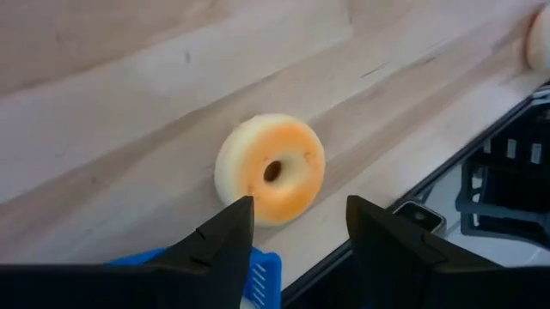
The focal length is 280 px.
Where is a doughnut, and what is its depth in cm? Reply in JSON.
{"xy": [270, 160], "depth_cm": 18.3}
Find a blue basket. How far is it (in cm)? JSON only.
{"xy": [262, 286], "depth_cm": 17.6}
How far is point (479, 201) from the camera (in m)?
1.228
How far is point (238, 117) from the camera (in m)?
0.192
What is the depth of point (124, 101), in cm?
15.5
